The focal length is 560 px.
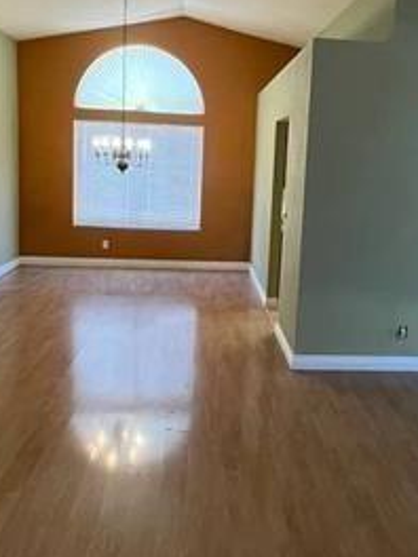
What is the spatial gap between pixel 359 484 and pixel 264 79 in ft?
19.0

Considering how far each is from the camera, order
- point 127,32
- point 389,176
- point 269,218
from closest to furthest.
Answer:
point 389,176, point 269,218, point 127,32

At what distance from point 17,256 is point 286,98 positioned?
4.44 metres

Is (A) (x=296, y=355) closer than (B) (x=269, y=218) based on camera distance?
Yes

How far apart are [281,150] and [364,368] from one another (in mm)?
2504

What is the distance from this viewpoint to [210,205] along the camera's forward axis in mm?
7627

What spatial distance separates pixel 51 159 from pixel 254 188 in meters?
2.77

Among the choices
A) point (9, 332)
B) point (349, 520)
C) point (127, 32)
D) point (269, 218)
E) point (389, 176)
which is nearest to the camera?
point (349, 520)

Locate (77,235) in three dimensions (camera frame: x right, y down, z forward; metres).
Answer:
(-1.79, -0.63, 7.74)

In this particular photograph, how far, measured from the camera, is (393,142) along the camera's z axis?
4038 millimetres

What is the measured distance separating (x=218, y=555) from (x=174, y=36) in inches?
257

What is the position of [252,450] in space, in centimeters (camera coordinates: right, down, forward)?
(25, 94, 322)

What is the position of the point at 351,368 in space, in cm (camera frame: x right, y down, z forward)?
(114, 69, 444)

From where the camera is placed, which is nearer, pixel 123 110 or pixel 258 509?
pixel 258 509

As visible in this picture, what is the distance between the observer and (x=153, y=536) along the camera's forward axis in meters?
2.50

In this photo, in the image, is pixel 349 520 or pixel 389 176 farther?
pixel 389 176

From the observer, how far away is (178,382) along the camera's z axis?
13.4 feet

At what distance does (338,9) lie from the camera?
212 inches

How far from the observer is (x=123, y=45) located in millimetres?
7252

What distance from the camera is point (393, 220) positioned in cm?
417

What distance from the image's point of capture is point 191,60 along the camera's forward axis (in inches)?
286

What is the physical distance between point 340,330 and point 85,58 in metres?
5.17

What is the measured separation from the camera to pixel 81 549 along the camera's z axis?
7.93 ft
